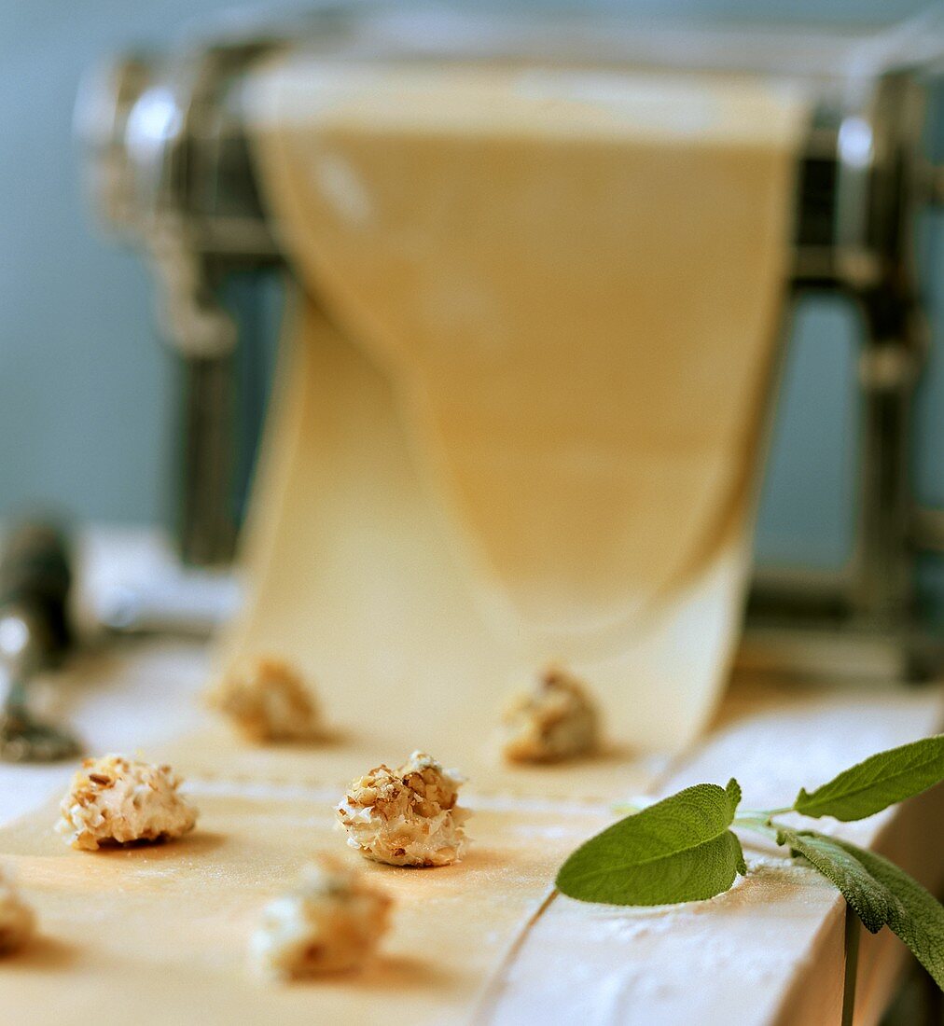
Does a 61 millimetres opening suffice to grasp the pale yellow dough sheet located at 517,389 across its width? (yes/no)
No.

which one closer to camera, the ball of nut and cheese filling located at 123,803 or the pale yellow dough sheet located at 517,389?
The ball of nut and cheese filling.

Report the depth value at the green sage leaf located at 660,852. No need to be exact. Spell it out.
Four hundred fifty-eight millimetres.

